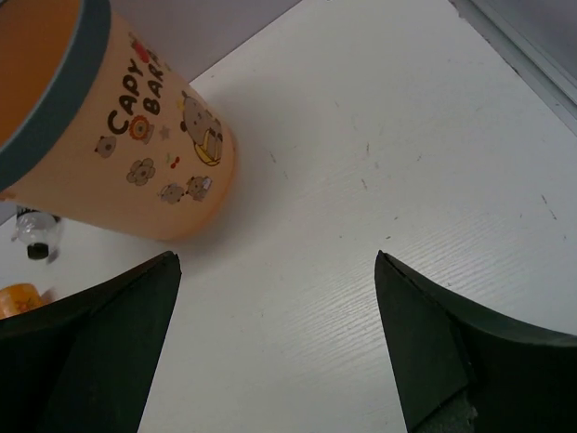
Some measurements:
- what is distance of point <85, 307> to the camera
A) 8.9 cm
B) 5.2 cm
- A)
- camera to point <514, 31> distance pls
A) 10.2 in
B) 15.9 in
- B)
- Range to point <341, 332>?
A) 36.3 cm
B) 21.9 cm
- A)
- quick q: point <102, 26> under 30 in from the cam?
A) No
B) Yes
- B)
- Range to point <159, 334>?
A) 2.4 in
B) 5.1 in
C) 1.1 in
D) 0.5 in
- B)
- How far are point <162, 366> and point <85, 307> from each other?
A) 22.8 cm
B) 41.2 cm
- B)
